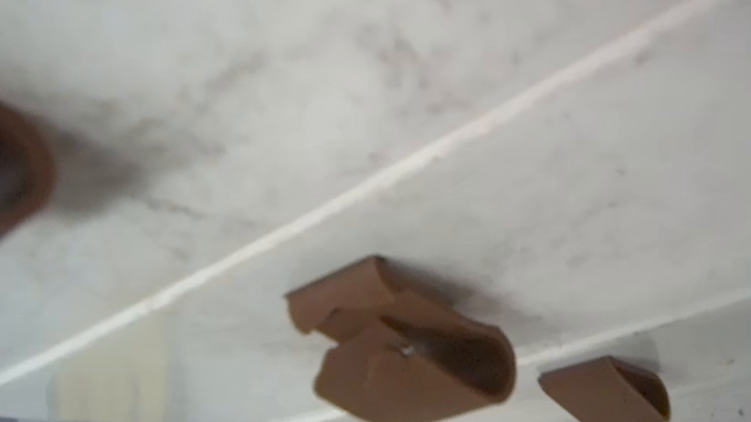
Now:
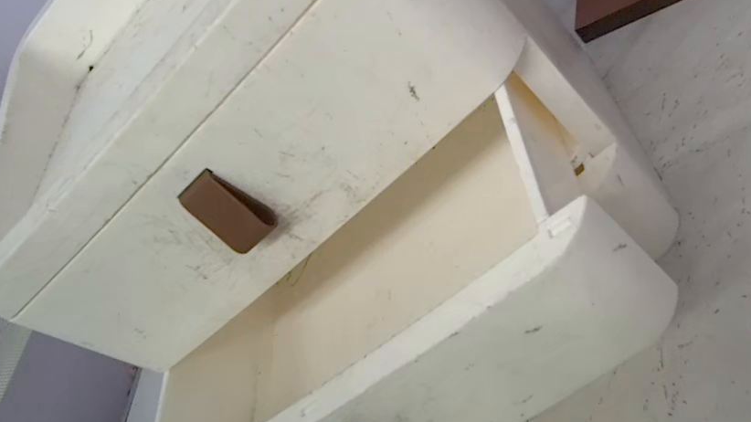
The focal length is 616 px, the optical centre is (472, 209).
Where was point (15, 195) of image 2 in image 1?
out of view
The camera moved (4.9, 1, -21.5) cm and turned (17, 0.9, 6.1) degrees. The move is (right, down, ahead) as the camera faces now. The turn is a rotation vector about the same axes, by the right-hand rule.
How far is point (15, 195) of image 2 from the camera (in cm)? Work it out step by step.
In image 1: out of view, so can't triangulate
Depth ≈ 32.5 cm
